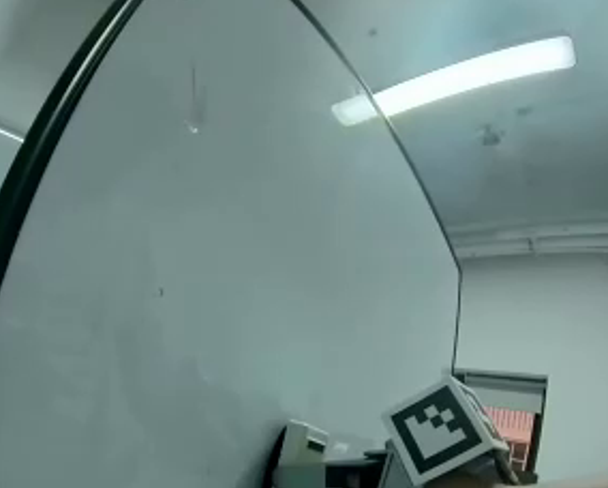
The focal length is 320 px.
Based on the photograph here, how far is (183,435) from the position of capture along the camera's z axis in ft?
0.686

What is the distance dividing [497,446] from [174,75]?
38.8 centimetres

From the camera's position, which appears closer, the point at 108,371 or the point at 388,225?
the point at 108,371

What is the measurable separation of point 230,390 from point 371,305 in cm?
31.6

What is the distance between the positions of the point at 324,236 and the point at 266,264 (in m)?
0.122

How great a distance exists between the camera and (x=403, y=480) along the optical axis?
0.212 metres

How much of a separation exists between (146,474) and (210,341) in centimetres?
12.1

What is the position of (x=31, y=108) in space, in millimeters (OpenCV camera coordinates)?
(-1565, -977, 1602)

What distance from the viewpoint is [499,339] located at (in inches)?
106.87

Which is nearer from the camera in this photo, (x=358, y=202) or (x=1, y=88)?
(x=358, y=202)

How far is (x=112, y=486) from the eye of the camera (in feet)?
0.497

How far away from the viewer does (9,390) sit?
0.121m

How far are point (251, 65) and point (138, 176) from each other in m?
0.217

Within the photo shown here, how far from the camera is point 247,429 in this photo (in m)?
0.267

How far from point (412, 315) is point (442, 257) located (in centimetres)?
33.9

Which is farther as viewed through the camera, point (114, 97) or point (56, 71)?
point (56, 71)

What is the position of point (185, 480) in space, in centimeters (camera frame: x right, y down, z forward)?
(-9.0, 18.8, 20.0)

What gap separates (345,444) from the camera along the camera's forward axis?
1.375 ft

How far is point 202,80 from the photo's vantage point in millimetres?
301

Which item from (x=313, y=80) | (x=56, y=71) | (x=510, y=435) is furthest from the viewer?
(x=510, y=435)

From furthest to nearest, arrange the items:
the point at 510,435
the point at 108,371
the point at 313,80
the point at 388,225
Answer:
the point at 510,435 > the point at 388,225 > the point at 313,80 > the point at 108,371

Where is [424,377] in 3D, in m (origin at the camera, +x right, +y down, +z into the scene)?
(0.310, 0.308, 0.755)

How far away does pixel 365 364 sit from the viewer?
484 mm
